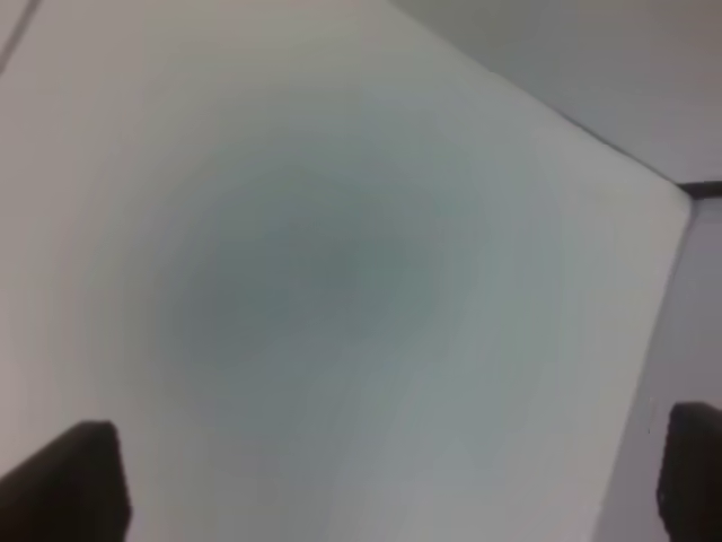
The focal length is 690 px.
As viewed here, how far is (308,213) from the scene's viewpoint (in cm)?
40.3

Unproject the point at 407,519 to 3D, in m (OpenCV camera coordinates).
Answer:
(0.028, 0.155, 0.433)

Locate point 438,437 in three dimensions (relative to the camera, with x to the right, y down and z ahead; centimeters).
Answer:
(4.8, 10.7, 44.4)

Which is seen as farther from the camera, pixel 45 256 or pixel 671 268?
pixel 671 268

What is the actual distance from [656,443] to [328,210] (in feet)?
1.053

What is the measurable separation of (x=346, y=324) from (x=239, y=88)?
0.489 ft

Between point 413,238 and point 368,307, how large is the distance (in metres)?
0.054

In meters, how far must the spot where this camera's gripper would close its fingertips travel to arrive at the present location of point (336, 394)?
0.294

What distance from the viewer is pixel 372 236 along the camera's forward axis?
423 mm

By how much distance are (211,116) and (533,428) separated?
29.7 cm

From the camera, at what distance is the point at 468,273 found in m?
0.457

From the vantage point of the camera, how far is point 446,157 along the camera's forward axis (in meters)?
0.449

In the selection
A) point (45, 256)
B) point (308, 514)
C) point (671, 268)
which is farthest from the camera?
point (671, 268)

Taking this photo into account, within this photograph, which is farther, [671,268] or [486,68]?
[671,268]

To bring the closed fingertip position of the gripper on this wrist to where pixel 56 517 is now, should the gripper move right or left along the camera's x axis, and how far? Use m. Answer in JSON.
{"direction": "left", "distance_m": 0.045}

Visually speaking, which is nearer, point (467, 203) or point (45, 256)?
point (45, 256)

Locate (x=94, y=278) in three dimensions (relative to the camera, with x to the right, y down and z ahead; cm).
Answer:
(-13.5, 0.3, 34.8)

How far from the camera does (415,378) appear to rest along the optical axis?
43.6 centimetres

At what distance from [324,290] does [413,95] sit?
13.8cm

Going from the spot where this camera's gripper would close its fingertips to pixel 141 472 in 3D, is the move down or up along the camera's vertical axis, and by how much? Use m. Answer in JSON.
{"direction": "down", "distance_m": 0.074}

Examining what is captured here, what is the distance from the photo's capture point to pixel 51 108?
33.9 cm

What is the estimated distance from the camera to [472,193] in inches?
18.05

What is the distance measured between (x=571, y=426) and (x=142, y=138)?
34.7 cm

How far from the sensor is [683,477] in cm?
11.2

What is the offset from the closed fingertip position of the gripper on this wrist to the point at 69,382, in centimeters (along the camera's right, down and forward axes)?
(-14.8, 2.5, 22.3)

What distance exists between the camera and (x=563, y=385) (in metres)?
0.494

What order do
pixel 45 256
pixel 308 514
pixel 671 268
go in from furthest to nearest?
pixel 671 268
pixel 308 514
pixel 45 256
